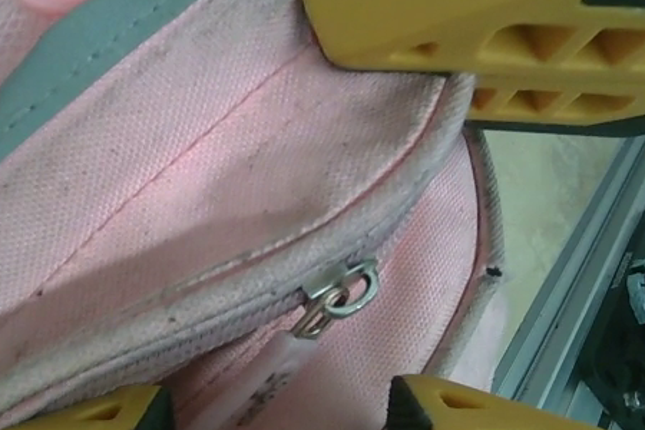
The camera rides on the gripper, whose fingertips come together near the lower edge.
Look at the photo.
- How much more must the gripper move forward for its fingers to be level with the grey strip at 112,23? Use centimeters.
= 1.7
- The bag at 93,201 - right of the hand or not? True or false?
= false
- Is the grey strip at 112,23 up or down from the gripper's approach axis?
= up
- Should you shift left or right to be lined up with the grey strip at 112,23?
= left
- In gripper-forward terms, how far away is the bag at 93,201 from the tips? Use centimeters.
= 0.6
